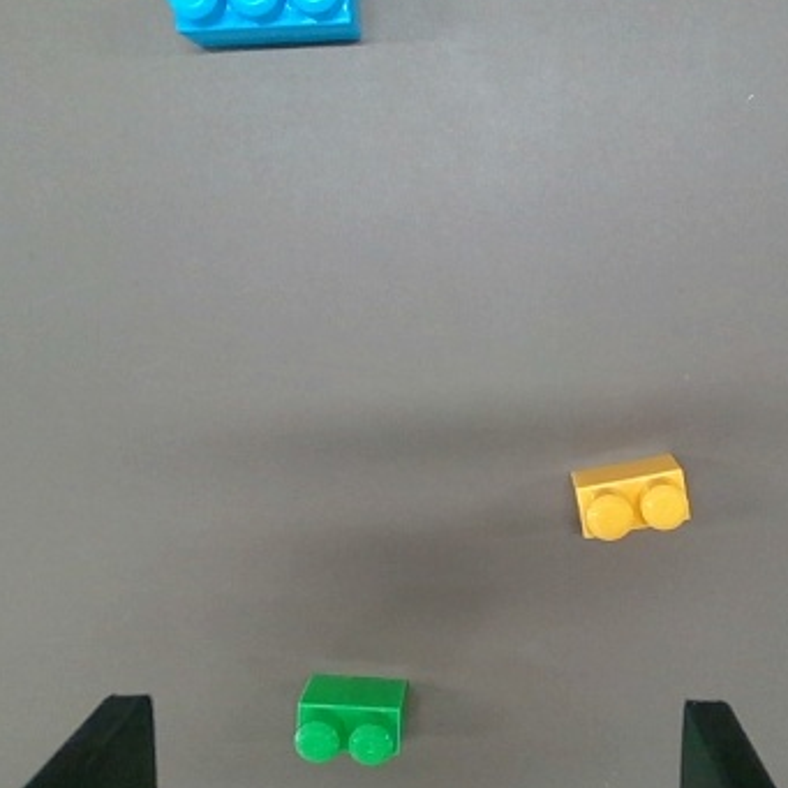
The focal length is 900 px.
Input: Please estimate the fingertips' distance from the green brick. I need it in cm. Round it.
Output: 41
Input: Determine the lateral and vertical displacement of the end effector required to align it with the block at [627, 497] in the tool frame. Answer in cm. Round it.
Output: right 9, down 3
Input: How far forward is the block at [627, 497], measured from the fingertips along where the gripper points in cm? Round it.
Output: 34
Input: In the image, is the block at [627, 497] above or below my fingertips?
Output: above
